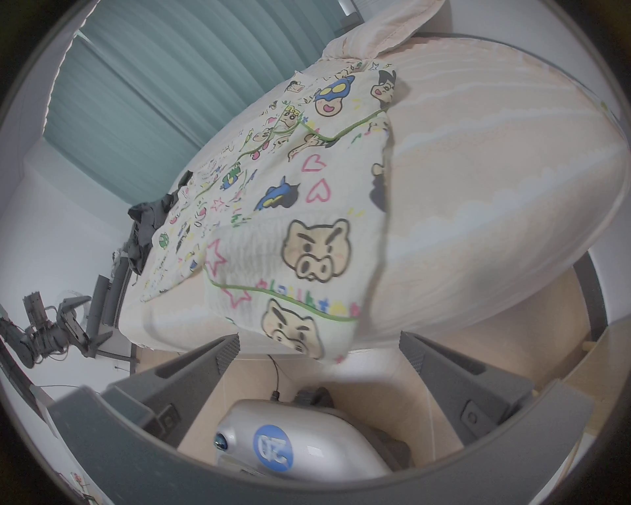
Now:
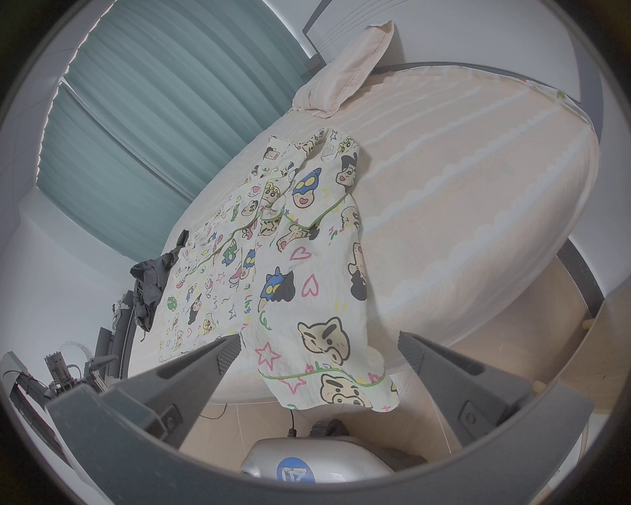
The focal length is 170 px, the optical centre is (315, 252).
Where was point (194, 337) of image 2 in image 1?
[174, 272]
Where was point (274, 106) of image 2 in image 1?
[301, 58]
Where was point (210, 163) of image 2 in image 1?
[225, 111]
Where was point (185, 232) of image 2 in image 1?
[189, 173]
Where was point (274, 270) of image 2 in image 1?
[279, 181]
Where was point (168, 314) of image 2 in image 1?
[160, 253]
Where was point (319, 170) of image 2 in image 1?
[352, 77]
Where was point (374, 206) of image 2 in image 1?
[420, 124]
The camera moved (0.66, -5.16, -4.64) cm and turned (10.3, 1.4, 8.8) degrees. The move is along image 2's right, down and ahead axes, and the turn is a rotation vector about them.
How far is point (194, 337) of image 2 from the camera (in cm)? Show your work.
Same point in image 1: (174, 272)
Lens distortion: too large to triangulate
Estimated depth ≈ 24.2 cm
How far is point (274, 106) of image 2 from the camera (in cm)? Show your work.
Same point in image 1: (301, 58)
Lens distortion: too large to triangulate
Estimated depth ≈ 117.8 cm
